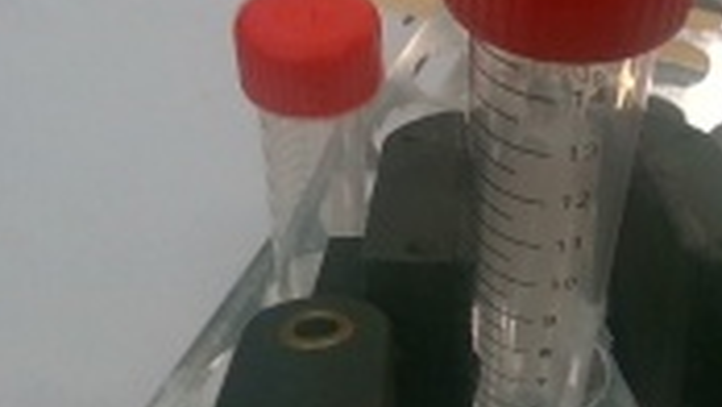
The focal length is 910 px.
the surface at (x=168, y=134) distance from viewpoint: 314 mm
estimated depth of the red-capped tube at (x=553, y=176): 78 mm
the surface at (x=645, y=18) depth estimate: 64 mm
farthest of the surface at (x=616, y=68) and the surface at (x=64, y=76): the surface at (x=64, y=76)
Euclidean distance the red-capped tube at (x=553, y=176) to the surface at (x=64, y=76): 290 mm
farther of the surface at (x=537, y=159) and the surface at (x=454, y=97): the surface at (x=454, y=97)
